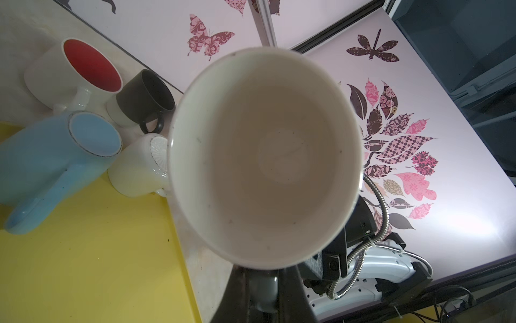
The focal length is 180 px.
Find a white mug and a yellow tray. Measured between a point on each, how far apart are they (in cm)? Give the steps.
White mug: at (137, 173), depth: about 29.0 cm
Yellow tray: at (97, 266), depth: about 24.0 cm
Difference across the image: about 11.3 cm
Depth difference = 29.0 - 24.0 = 5.0 cm
Distance = sqrt(difference across the image^2 + depth difference^2) = sqrt(11.3^2 + 5.0^2) = 12.4 cm
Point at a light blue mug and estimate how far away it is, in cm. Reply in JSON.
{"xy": [54, 157], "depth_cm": 17.9}
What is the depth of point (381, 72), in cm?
77.8
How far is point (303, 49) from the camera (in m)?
0.851
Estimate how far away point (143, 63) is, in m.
0.598
